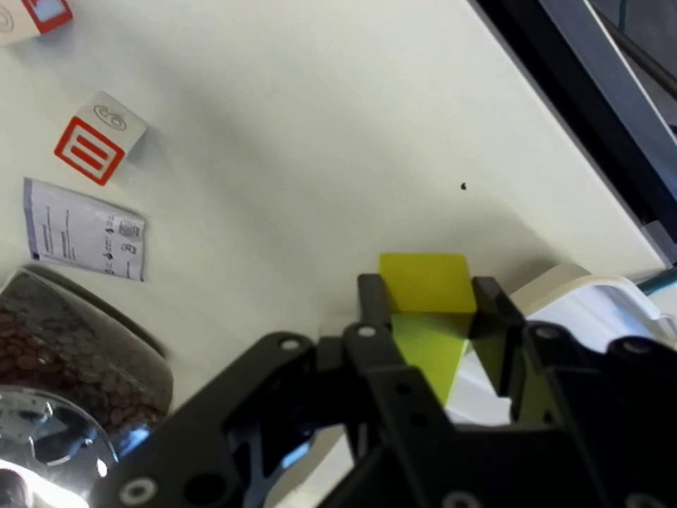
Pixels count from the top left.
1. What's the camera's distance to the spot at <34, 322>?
0.313 meters.
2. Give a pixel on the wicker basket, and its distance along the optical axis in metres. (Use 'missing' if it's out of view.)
missing
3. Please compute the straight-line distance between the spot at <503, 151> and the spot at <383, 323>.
0.173 meters.
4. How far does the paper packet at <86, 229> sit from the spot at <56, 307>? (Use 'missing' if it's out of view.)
0.056 meters.
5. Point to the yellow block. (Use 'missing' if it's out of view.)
<429, 286>
